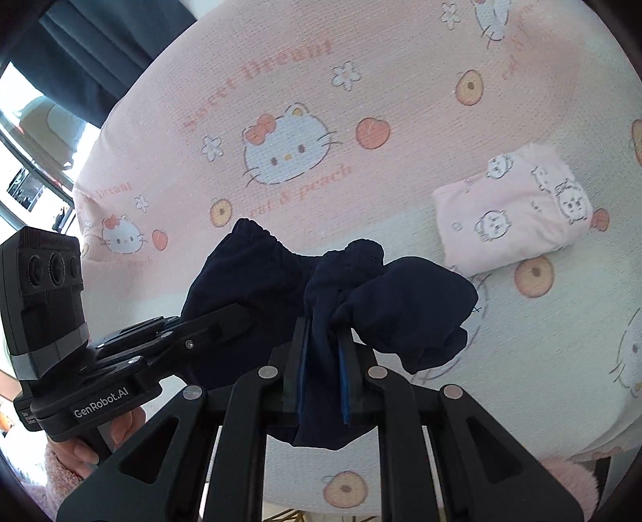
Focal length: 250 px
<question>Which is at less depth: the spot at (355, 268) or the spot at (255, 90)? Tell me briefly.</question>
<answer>The spot at (355, 268), it seems.</answer>
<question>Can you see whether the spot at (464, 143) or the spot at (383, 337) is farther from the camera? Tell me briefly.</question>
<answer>The spot at (464, 143) is more distant.</answer>
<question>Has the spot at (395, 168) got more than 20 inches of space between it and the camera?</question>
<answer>Nope.</answer>
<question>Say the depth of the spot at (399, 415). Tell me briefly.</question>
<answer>Around 2.3 inches.</answer>
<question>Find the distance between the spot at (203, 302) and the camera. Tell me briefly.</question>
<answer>Roughly 5.1 inches.</answer>
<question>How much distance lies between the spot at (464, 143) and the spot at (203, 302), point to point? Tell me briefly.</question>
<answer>Around 16.3 inches.</answer>
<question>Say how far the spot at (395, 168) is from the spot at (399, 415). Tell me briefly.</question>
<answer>~15.6 inches</answer>
